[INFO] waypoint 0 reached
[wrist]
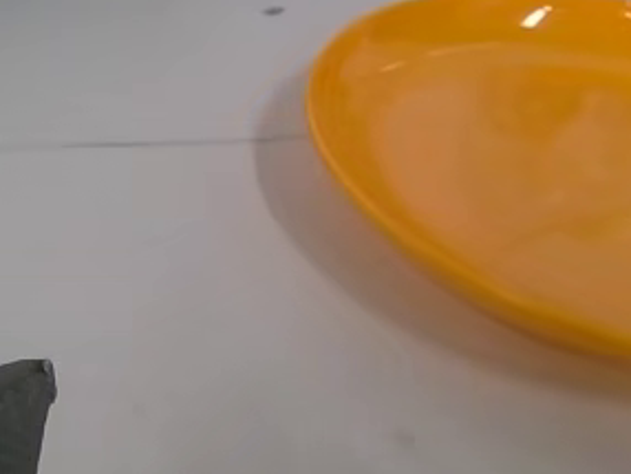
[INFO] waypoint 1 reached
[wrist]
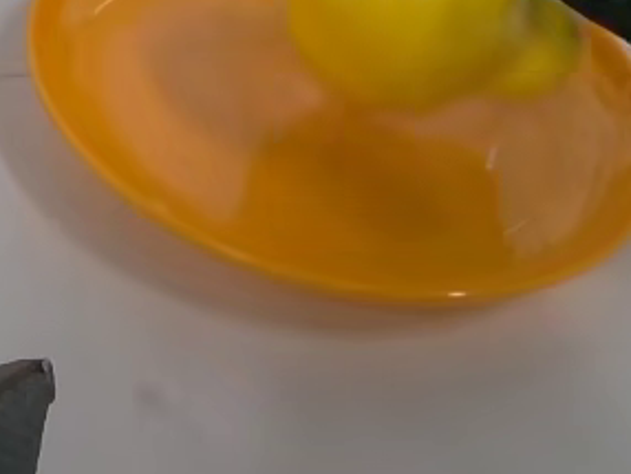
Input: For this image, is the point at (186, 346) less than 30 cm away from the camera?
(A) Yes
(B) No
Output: A
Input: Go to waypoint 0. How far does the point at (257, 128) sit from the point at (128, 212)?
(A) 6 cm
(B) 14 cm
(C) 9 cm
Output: A
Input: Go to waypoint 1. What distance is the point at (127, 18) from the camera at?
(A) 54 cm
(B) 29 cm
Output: B
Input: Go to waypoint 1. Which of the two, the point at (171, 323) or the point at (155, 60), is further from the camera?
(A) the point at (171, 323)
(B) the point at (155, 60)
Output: B
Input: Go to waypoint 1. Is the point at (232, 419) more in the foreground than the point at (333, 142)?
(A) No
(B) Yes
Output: B
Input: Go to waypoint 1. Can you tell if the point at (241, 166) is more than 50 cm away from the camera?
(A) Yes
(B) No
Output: B
